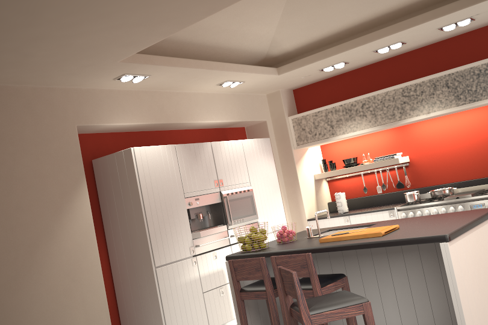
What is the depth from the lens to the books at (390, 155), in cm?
768.6
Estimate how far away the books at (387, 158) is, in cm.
767.8
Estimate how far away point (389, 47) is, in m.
6.548
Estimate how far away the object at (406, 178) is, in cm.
768.8
